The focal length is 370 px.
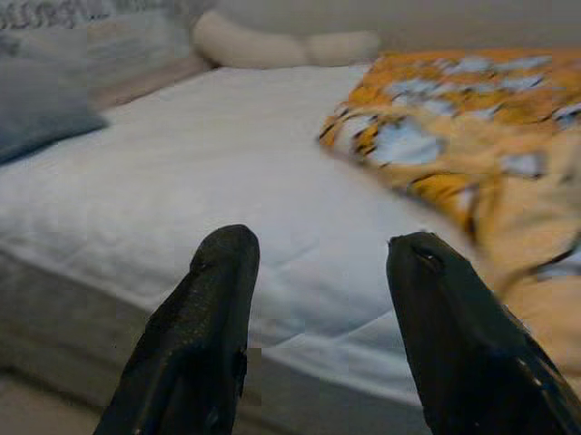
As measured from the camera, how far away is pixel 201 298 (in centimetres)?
6.7

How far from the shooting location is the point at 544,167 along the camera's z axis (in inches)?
16.89

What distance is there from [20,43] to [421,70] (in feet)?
3.702

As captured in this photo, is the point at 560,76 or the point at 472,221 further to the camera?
the point at 560,76

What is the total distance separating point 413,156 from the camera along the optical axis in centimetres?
56.8

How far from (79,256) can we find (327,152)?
0.466m

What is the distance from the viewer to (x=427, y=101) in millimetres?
871

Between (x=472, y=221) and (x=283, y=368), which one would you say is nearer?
(x=472, y=221)

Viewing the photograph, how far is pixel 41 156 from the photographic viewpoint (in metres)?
0.858

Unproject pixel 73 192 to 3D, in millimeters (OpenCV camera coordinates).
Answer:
(-409, -52, 691)

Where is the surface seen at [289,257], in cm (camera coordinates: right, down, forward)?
(-0.5, 5.0, 49.1)

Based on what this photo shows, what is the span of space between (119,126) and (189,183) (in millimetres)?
490

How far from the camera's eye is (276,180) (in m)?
0.633

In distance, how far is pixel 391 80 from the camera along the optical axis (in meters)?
1.081

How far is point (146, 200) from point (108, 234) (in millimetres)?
81

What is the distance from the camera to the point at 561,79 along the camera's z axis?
0.912m

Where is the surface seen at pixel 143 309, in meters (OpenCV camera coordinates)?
(-0.235, 0.141, 0.588)

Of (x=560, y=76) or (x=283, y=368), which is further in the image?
(x=560, y=76)

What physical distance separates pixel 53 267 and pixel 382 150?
1.943 ft

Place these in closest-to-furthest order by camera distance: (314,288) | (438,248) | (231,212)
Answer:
(438,248) → (314,288) → (231,212)

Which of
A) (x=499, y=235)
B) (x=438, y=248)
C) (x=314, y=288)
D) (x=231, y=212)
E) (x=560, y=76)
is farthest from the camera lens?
(x=560, y=76)

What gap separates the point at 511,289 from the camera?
1.161ft

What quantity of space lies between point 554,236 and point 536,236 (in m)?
0.015
